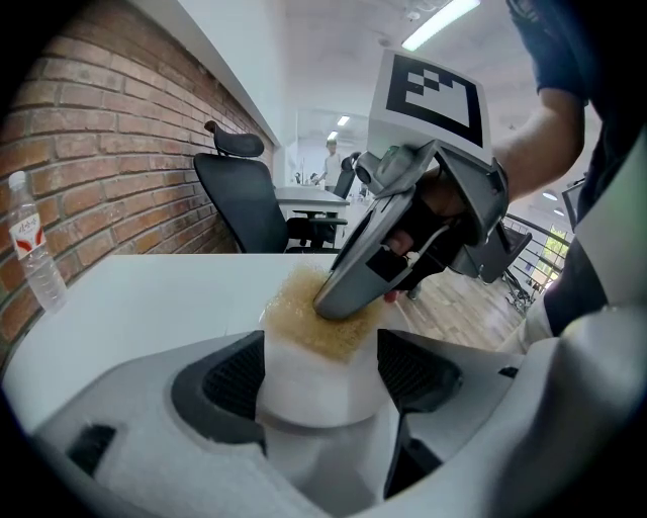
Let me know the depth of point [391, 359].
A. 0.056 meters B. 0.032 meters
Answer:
A
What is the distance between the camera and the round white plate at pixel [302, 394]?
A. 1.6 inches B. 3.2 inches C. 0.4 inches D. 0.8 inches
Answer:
B
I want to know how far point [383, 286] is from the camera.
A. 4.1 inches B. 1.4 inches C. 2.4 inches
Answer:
A
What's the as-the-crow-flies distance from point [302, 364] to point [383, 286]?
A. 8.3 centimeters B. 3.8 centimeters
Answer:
A
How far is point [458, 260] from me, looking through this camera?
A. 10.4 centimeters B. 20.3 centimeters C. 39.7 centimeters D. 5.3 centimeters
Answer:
A
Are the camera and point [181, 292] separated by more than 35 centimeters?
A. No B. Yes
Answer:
A
